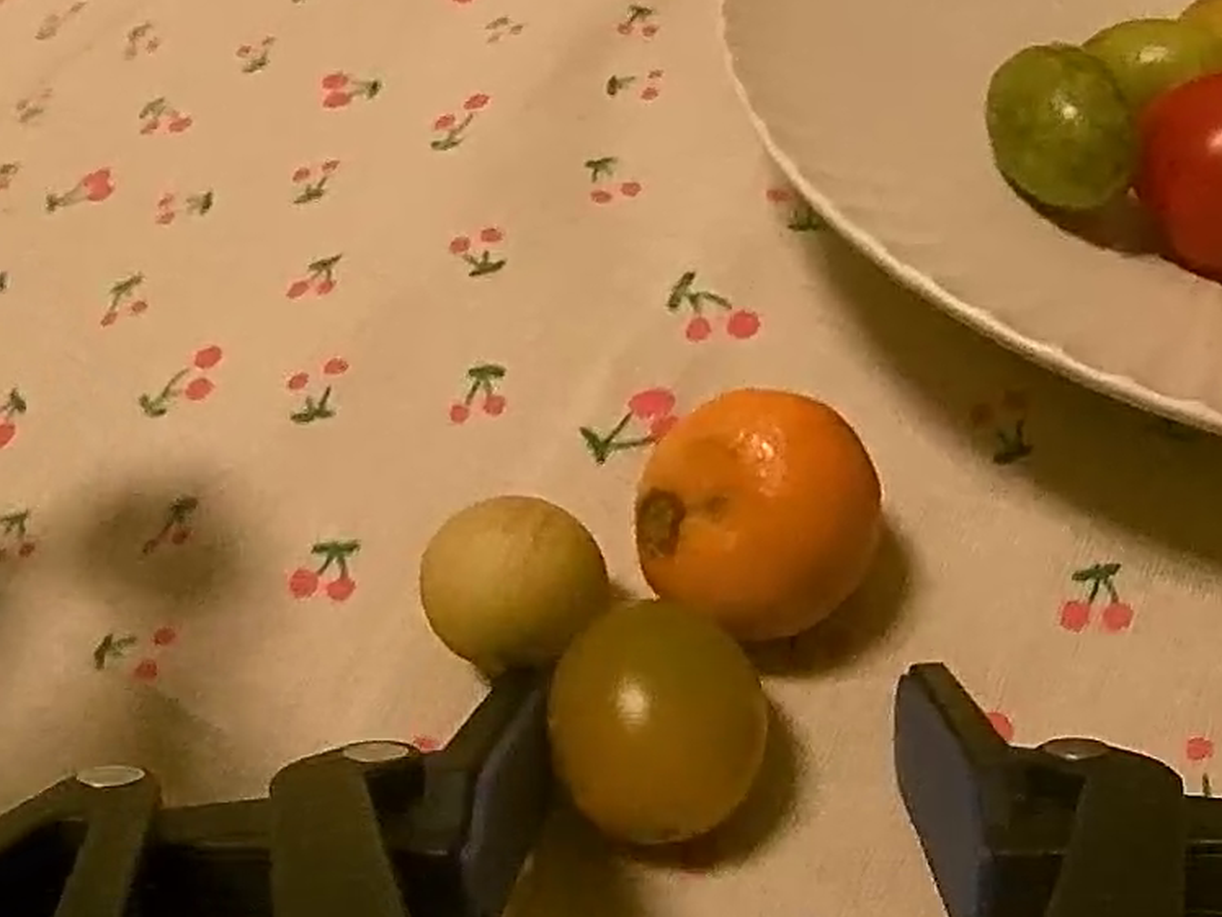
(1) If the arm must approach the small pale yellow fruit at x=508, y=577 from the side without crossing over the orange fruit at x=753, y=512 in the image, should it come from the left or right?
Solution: Left
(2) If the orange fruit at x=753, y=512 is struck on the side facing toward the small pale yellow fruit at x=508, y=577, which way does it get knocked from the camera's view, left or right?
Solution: Right
